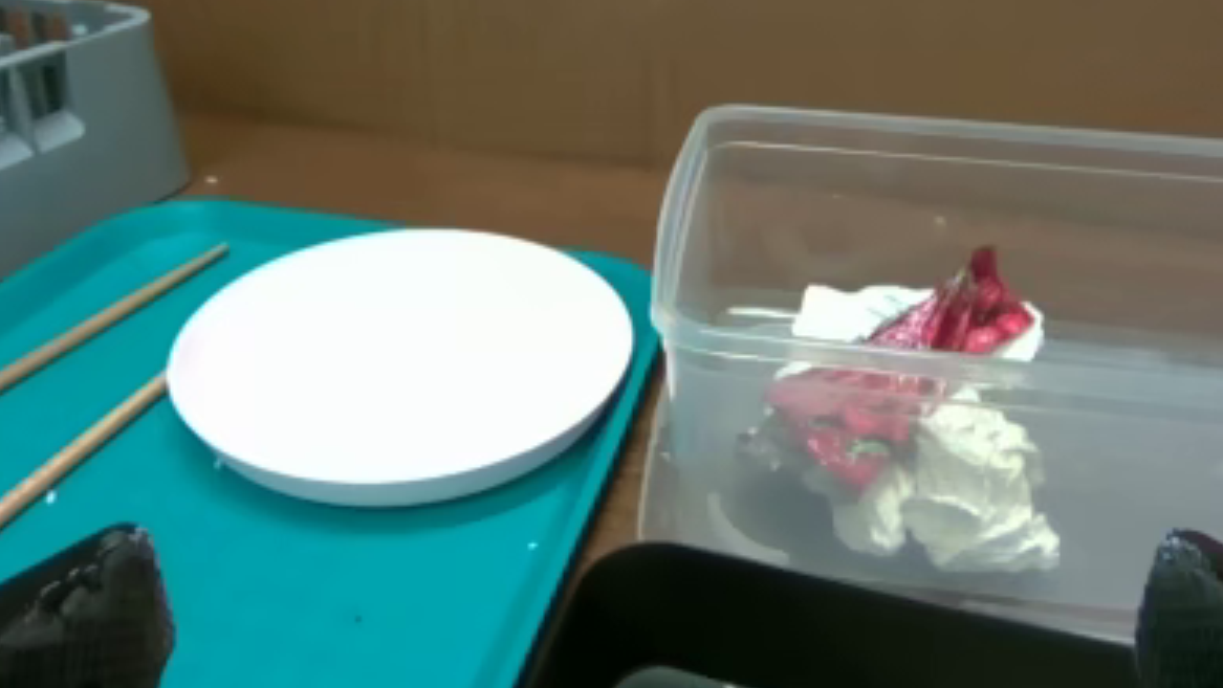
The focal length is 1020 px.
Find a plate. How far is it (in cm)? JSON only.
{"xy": [400, 359], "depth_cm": 43.3}
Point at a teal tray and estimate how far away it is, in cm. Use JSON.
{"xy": [359, 611], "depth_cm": 31.8}
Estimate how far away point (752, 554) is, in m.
0.327
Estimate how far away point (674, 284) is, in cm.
31.3
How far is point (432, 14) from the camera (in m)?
0.642
